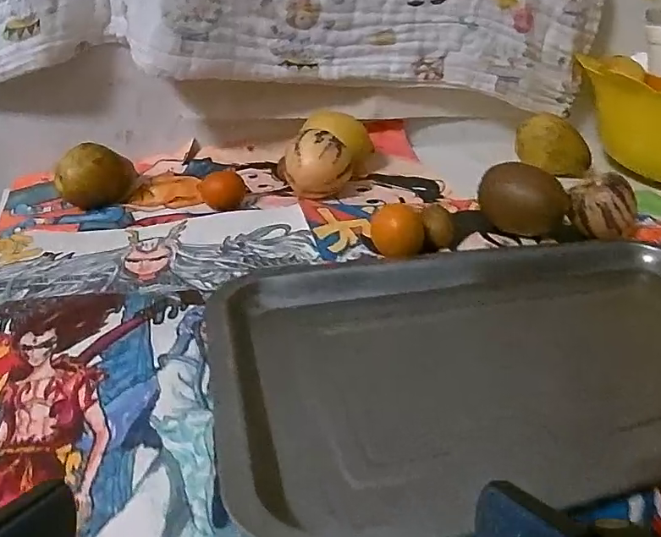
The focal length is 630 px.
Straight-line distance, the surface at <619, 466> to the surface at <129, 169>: 43.1 cm.
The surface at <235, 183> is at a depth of 47.2 cm.
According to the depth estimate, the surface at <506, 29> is 55.4 cm from the camera.
